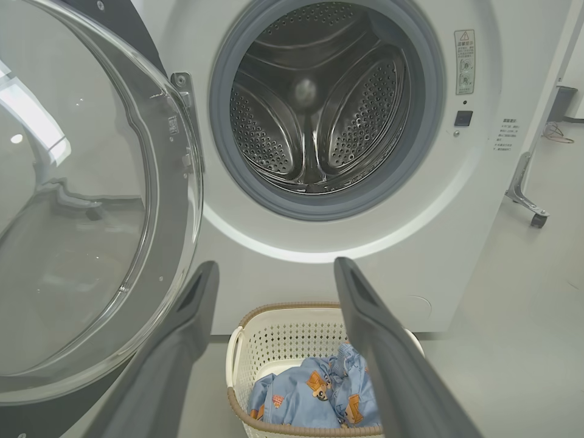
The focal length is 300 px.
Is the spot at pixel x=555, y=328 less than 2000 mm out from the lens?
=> Yes.
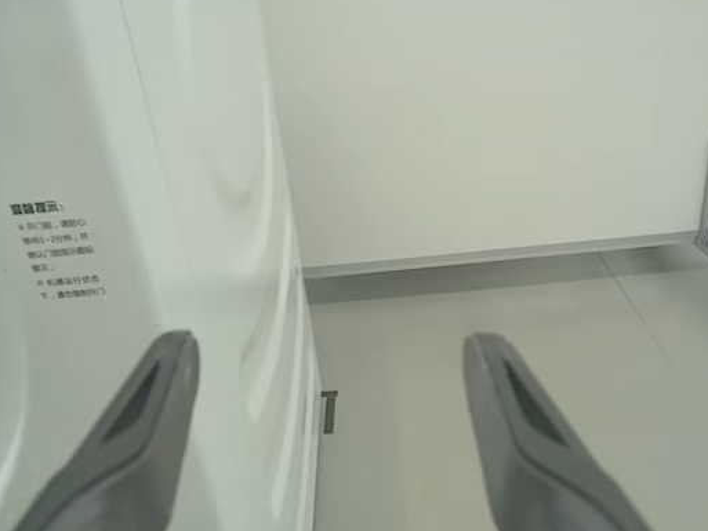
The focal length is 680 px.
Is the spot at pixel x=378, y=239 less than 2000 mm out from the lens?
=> Yes.
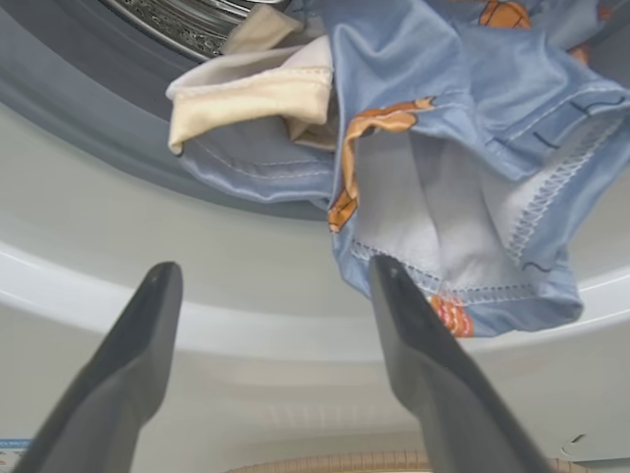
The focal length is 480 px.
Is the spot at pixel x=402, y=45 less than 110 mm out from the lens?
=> No.
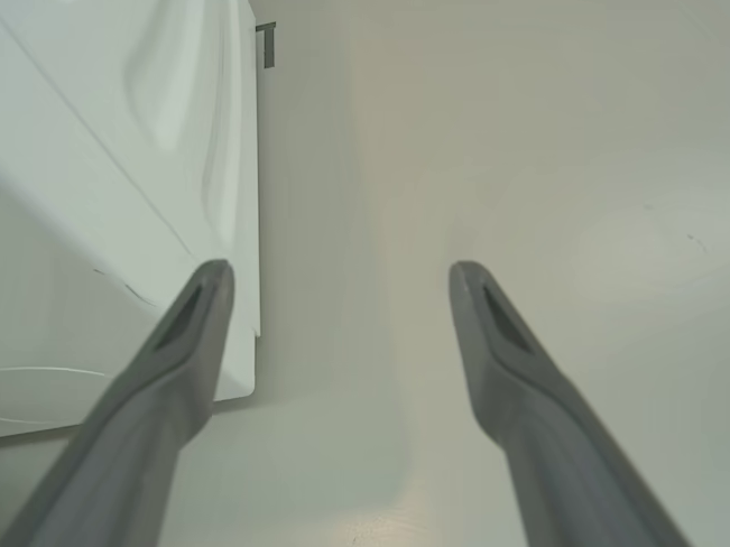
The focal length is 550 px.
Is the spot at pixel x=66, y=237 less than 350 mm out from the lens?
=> Yes.
